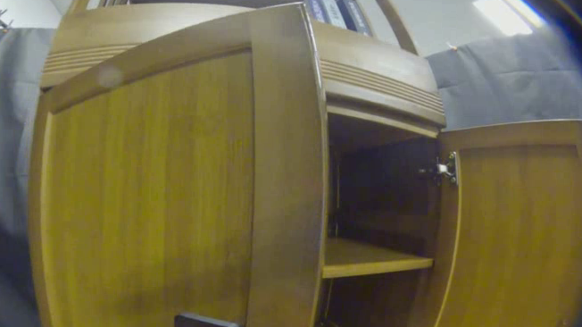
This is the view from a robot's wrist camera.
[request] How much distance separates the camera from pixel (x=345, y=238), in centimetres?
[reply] 66.3 cm
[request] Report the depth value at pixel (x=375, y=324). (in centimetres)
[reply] 52.2 cm
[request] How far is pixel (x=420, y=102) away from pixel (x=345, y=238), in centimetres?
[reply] 40.2 cm
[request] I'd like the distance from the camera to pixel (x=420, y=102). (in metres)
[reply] 0.431 m
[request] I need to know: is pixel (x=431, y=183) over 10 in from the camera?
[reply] Yes
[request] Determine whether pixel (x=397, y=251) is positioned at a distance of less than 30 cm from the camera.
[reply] No
